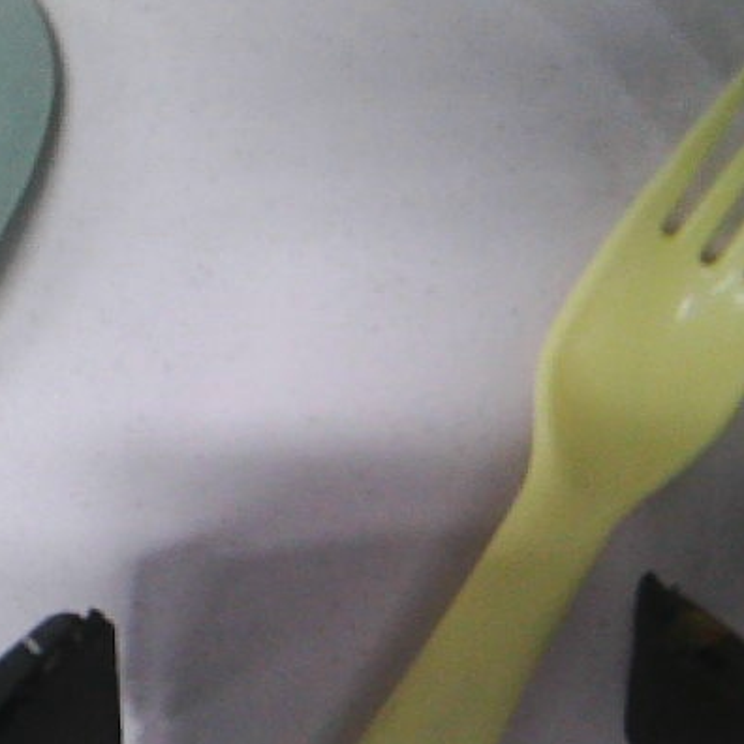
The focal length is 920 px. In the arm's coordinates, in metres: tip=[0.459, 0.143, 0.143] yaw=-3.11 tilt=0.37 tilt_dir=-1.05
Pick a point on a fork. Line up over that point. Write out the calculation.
Fork: pixel (662, 339)
Where the gripper would land: (390, 644)
Gap right in the picture: about 0.036 m
Gap up in the picture: about 0.041 m
Picture right, in the arm's axes = (cos(yaw), sin(yaw)) = (cos(-3.11), sin(-3.11)) = (-1.000, -0.032)
Picture up, in the arm's axes = (-sin(yaw), cos(yaw)) = (0.032, -1.000)
Move = gap right * picture right + gap up * picture up = 0.036 * (-1.000, -0.032) + 0.041 * (0.032, -1.000) = (-0.035, -0.042) m
New position = tip + move = (0.459, 0.143) + (-0.035, -0.042) = (0.424, 0.101) m
Length of the move = sqrt((-0.035)^2 + (-0.042)^2) = 0.055 m
Already lined up (within 0.02 m)? 0.055 >= 0.02, so no
